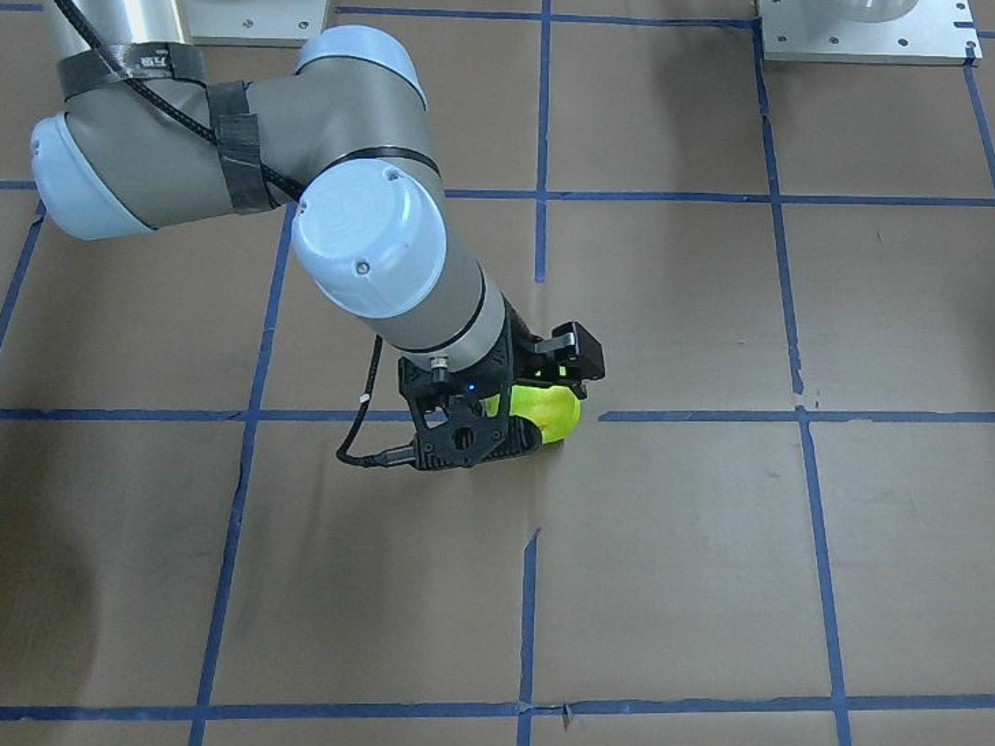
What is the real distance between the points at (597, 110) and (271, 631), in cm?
59.4
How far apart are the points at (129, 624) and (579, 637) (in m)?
0.354
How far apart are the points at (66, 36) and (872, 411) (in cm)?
68.9
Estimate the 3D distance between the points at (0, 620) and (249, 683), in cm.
20.4
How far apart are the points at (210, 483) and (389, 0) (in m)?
0.576
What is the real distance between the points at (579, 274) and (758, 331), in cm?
18.2
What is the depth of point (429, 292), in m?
0.530
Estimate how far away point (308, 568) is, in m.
0.777
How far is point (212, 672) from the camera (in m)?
0.736
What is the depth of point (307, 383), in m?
0.863
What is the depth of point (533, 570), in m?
0.789
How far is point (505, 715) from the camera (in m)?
0.732
